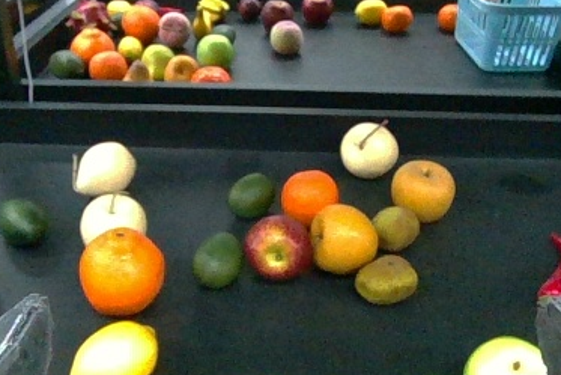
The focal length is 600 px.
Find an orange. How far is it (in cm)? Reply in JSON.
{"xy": [124, 270], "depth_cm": 66.0}
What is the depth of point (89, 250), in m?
0.683
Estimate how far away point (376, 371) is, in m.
0.620
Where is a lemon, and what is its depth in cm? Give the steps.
Pixel: (115, 360)
Edges: (79, 350), (152, 372)
Apparent size = sqrt((152 - 79)**2 + (372 - 350)**2) = 76 px
True size ~ 7.5 cm
Distance from the camera = focal length * true size / apparent size = 600 * 7.5 / 76 = 59.2 cm
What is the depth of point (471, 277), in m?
0.744
